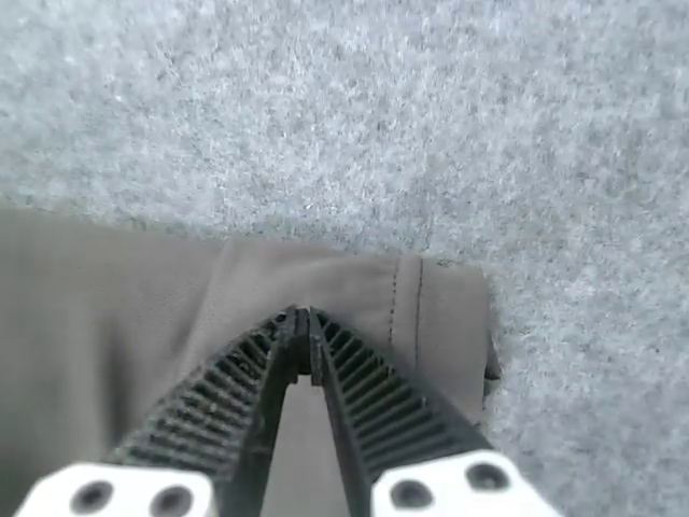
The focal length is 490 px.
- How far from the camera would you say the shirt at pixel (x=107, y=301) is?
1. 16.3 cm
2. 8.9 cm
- 1
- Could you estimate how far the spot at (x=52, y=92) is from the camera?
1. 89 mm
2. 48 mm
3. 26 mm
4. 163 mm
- 4
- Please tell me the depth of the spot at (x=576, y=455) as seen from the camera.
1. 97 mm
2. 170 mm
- 2
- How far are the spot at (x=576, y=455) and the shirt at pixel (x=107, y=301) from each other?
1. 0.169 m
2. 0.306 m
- 1
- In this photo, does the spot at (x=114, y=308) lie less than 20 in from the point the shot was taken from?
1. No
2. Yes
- 2
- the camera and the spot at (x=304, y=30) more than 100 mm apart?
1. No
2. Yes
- 2
